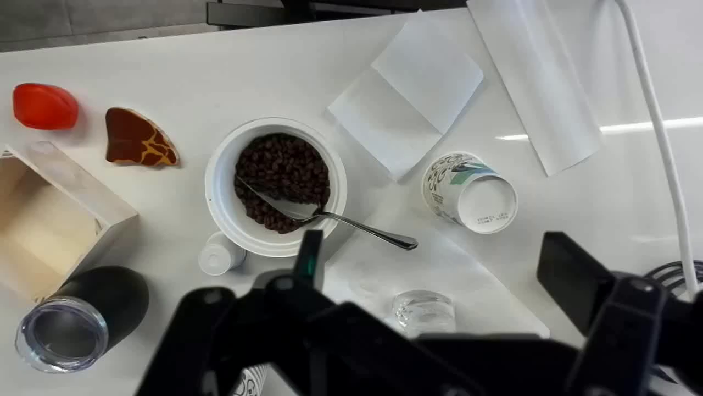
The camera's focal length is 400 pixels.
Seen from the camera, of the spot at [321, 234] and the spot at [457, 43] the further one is the spot at [457, 43].
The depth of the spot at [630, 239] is 52.4cm.
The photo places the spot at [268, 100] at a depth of 47.6cm.
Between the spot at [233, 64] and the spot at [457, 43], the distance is 26.2cm.
